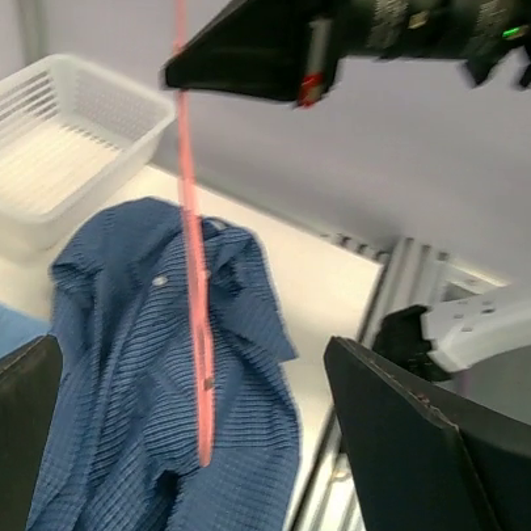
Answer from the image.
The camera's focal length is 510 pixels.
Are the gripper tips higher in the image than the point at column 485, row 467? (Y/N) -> Y
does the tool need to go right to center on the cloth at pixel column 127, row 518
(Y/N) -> N
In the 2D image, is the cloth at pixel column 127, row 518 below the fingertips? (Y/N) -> Y
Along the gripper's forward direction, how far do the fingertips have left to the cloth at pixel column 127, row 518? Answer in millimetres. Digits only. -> 52
